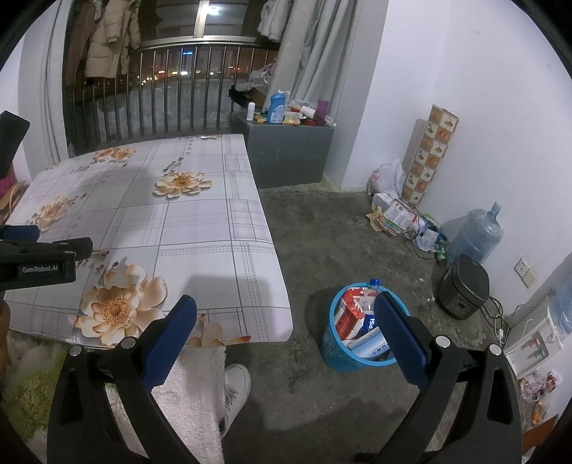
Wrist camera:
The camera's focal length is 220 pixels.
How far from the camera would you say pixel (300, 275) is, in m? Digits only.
0.87
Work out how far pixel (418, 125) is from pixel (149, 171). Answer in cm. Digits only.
166
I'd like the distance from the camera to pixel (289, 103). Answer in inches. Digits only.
49
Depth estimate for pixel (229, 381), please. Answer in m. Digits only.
0.47
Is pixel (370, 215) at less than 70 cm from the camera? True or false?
false
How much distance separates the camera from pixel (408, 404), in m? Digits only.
0.49
